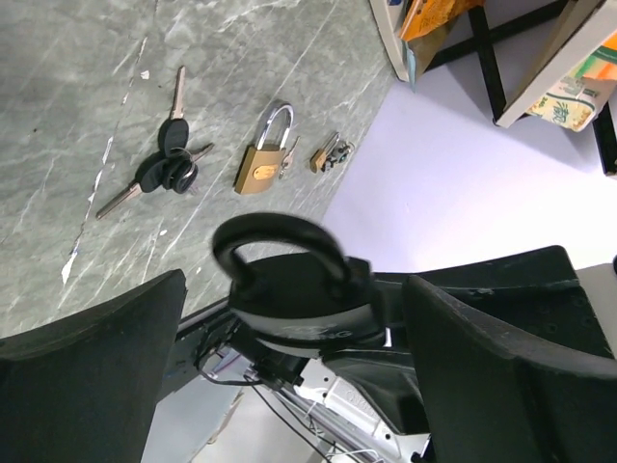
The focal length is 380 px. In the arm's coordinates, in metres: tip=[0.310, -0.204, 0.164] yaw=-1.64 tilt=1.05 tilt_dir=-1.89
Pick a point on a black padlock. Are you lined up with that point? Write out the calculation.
Black padlock: at (294, 289)
Going straight down, the gripper lands at: (292, 278)
Offset right in the image ≈ -0.007 m
Offset up in the image ≈ 0.014 m, ignoring height (the point only appears below the landing spot because of the viewpoint)
Image right, in the arm's axes = (cos(yaw), sin(yaw)) = (cos(-1.64), sin(-1.64)) = (-0.069, -0.998)
Image up, in the arm's axes = (-sin(yaw), cos(yaw)) = (0.998, -0.069)
Move = offset right × image right + offset up × image up = -0.007 × (-0.069, -0.998) + 0.014 × (0.998, -0.069) = (0.014, 0.006) m
Target = tip + move = (0.310, -0.204) + (0.014, 0.006) = (0.324, -0.198) m
Distance to move = √(0.014² + 0.006²) = 0.015 m
Lined up (within 0.02 m)? 0.015 < 0.02, so yes
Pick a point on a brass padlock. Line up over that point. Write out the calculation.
Brass padlock: at (262, 164)
Going straight down, the gripper lands at: (292, 278)
Offset right in the image ≈ 0.143 m, ignoring height (the point only appears left of the landing spot because of the viewpoint)
Offset up in the image ≈ -0.177 m, ignoring height (the point only appears above the landing spot because of the viewpoint)
Image right, in the arm's axes = (cos(yaw), sin(yaw)) = (cos(-1.64), sin(-1.64)) = (-0.069, -0.998)
Image up, in the arm's axes = (-sin(yaw), cos(yaw)) = (0.998, -0.069)
Move = offset right × image right + offset up × image up = 0.143 × (-0.069, -0.998) + (-0.177) × (0.998, -0.069) = (-0.187, -0.131) m
Target = tip + move = (0.310, -0.204) + (-0.187, -0.131) = (0.123, -0.335) m
Distance to move = √((-0.187)² + (-0.131)²) = 0.228 m
Already lined up (within 0.02 m)? 0.228 ≥ 0.02, so no
